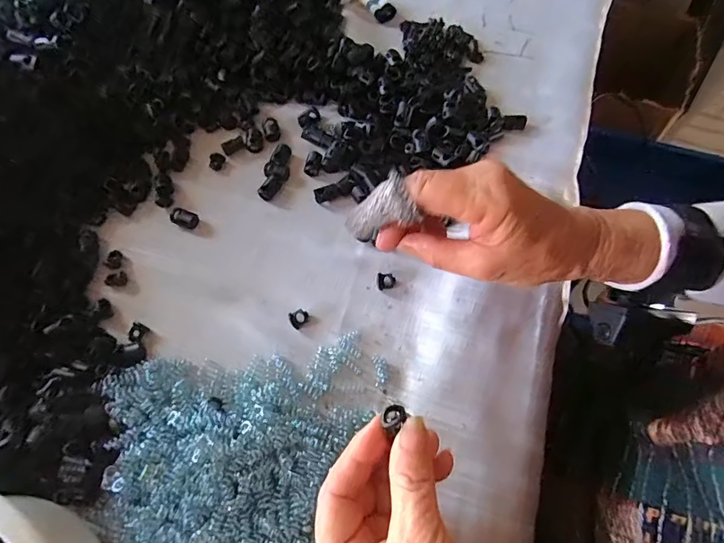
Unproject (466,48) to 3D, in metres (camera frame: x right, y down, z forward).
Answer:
(0.099, -0.210, 0.418)

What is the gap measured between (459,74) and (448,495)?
347mm

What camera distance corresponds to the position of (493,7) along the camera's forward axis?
1.467 feet

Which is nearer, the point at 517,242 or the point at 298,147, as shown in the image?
the point at 517,242

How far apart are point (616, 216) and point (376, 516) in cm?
22.5

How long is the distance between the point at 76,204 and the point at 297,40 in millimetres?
234

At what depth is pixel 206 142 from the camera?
15.85 inches

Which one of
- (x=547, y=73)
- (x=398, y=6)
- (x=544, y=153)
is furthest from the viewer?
(x=398, y=6)

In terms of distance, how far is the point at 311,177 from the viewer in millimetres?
383

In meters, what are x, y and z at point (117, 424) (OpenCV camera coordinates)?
(-0.151, 0.095, 0.281)

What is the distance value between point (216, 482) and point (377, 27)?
1.392 ft

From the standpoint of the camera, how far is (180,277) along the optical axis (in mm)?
344

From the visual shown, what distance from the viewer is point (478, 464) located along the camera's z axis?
10.65 inches

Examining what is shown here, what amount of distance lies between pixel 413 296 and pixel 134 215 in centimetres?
23.7

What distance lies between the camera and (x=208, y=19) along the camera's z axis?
1.301 feet

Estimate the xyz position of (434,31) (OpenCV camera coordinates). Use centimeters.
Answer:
(7.0, -22.8, 42.4)

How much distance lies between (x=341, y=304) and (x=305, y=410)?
8.0 centimetres

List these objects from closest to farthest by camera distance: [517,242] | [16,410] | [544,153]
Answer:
[517,242] → [16,410] → [544,153]

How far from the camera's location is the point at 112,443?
0.912 ft

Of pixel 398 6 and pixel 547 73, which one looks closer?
pixel 547 73

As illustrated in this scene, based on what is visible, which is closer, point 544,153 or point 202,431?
point 202,431

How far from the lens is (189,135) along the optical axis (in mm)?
405

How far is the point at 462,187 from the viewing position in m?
0.236
